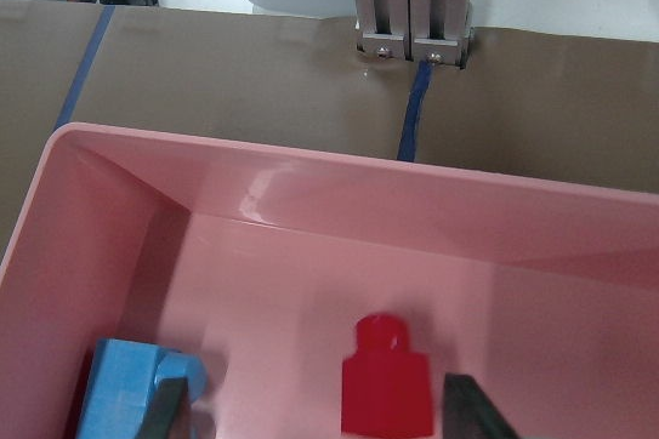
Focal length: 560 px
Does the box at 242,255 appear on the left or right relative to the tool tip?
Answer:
left
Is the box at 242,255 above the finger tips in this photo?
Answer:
yes
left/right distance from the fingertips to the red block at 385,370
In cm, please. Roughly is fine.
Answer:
4 centimeters to the right
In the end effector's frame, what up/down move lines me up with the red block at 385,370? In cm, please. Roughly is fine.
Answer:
4 centimeters down
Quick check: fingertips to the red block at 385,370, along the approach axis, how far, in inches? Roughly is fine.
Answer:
about 5 inches
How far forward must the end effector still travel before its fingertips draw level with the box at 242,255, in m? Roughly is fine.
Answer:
about 0.18 meters
